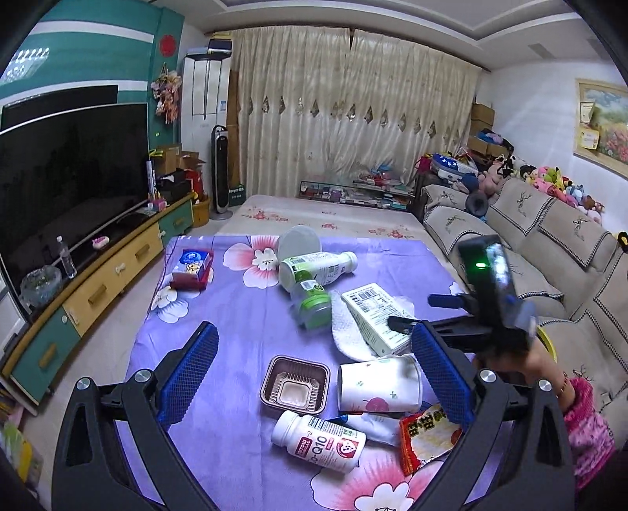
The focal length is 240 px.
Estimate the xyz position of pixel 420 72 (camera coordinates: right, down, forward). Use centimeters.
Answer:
(125.3, -214.7, 195.9)

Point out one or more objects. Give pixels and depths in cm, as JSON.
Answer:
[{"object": "brown tray", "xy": [294, 385], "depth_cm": 26.1}]

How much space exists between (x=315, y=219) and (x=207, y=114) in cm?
158.6

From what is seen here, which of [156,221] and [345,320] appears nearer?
[345,320]

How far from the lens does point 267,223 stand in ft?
6.310

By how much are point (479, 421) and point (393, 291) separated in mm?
406

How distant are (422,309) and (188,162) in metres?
2.280

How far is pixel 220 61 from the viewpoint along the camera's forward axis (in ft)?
5.642

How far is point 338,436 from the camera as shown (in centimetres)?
17.5

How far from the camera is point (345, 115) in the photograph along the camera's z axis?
7.913 ft

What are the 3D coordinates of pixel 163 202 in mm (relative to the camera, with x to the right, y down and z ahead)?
(-1157, -440, 1593)

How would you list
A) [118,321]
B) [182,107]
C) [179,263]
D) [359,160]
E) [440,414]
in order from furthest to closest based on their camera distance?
1. [359,160]
2. [182,107]
3. [118,321]
4. [179,263]
5. [440,414]

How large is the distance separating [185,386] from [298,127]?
9.435ft

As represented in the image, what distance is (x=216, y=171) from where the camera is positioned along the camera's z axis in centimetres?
216.2

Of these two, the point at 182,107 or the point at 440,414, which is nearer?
the point at 440,414

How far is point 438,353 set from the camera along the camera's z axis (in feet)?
0.271

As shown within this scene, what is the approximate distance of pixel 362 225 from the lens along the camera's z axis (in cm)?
205.0

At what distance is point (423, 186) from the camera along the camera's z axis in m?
2.278
